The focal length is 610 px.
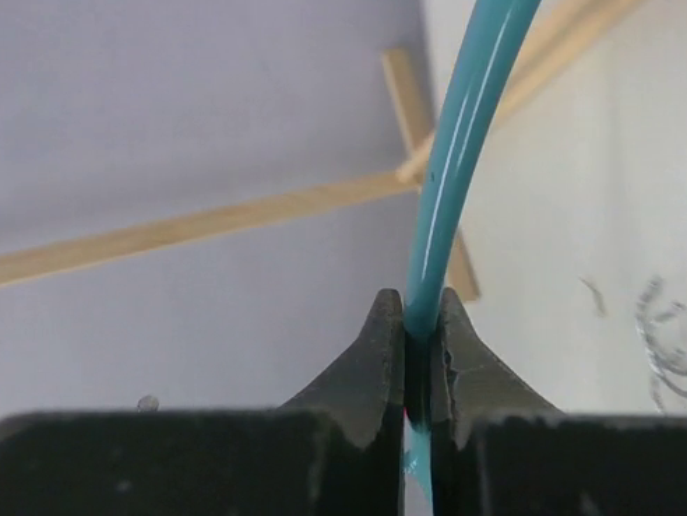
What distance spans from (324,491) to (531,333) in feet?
1.647

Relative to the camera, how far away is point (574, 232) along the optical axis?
0.409 metres

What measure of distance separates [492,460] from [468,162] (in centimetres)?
6.8

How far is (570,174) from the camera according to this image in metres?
0.395

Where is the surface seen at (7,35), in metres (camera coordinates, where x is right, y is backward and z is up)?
(-0.275, -0.532, 0.185)

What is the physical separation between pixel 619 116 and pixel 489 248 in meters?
0.223

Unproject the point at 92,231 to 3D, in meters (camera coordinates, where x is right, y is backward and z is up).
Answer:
(-0.232, -0.603, 0.026)

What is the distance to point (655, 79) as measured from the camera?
300 mm

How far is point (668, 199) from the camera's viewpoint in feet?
1.033

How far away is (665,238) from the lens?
325 mm

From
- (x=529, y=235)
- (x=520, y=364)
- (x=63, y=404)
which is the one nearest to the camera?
(x=529, y=235)

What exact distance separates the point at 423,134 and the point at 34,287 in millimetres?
396

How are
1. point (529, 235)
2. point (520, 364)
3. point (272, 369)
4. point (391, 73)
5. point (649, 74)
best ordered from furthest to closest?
point (272, 369) > point (391, 73) > point (520, 364) > point (529, 235) > point (649, 74)

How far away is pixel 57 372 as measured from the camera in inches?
25.08

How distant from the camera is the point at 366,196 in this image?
59.0cm

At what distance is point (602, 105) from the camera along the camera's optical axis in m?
0.345

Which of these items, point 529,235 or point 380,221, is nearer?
point 529,235

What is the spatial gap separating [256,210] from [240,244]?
3.82 inches

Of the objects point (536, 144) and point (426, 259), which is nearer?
point (426, 259)

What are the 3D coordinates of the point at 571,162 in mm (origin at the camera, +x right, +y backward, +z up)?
(155, -389, 64)

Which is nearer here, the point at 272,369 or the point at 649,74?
the point at 649,74

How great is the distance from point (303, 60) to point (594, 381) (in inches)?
15.92

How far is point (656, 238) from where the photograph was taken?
331mm
